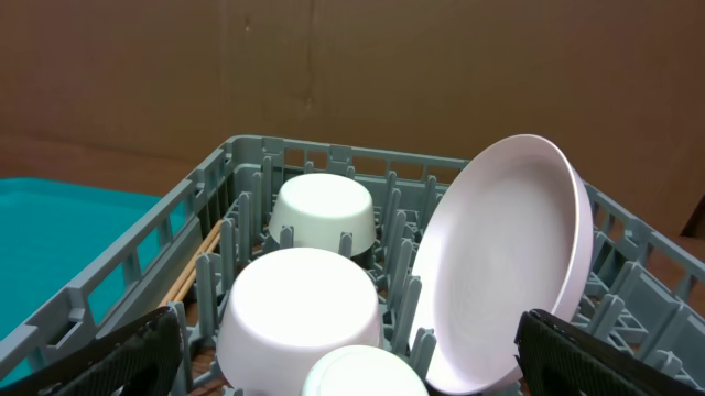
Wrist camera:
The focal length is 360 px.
Estimate the distance between the camera and the point at (x=579, y=144). In centimetres, please.
55.1 centimetres from the camera.
Can you see whether the point at (x=658, y=24) or the point at (x=530, y=188) is farther from the camera?
Farther: the point at (x=658, y=24)
What's the range from the camera to the point at (x=96, y=156) (centimetres)?
About 62.5 centimetres from the camera.
In this picture, how far from the camera is the point at (x=192, y=175) (centimetres)?
About 36.2 centimetres.
Checking: how far is the point at (x=229, y=207) from my camera right now (centimetres)?
Estimated at 46.1 centimetres.
What distance separates the point at (x=231, y=131) from the camera (centimetres)?
About 61.1 centimetres.
